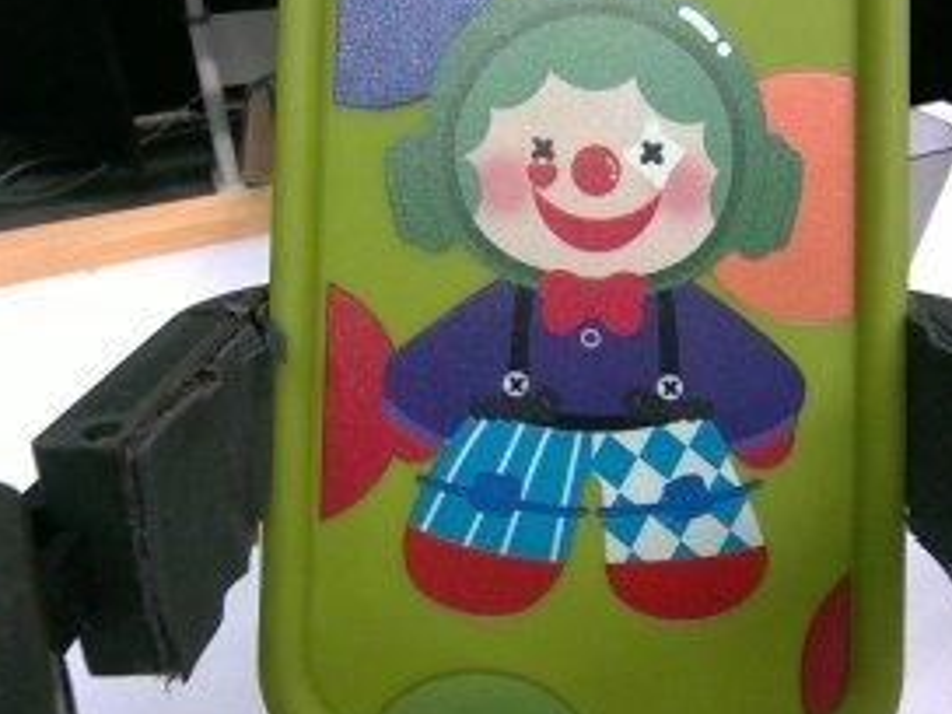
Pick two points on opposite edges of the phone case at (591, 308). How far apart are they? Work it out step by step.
Actual size ≈ 6.8 cm
Opposite edges: (274, 308), (901, 308)
Size in the image = 901 − 274 = 627 px
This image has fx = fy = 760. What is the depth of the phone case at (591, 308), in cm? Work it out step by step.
Depth = focal length × actual size ÷ size in the image = 760 × 6.8 ÷ 627 = 8.2 cm
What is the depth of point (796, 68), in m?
0.084
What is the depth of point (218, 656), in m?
0.213
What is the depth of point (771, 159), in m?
0.084
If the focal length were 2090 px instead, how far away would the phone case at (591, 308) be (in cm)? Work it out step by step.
Depth = focal length × actual size ÷ size in the image = 2090 × 6.8 ÷ 627 = 22.7 cm
